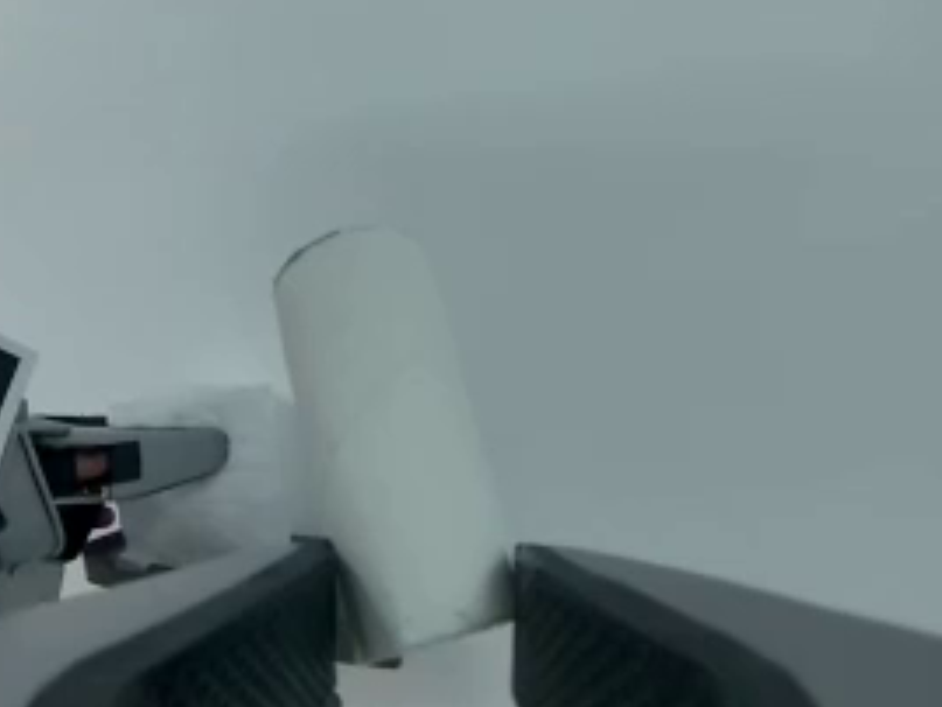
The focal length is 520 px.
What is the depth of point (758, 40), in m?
0.284
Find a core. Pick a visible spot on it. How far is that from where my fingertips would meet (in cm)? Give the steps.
Where the fingertips would meet: at (389, 531), depth ≈ 10.7 cm
Core: at (369, 432), depth ≈ 11.2 cm
Ahead = object depth - fingertip depth = 11.2 - 10.7 = 0.5 cm
Right of the fingertips ≈ -0.5 cm
Down from the fingertips ≈ -2.1 cm
Straight-line distance = √(ahead² + right² + down²) = √(0.5² + (-0.5)² + (-2.1)²) = 2.2 cm
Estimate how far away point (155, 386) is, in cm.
35.4
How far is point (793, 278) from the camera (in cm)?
26.4
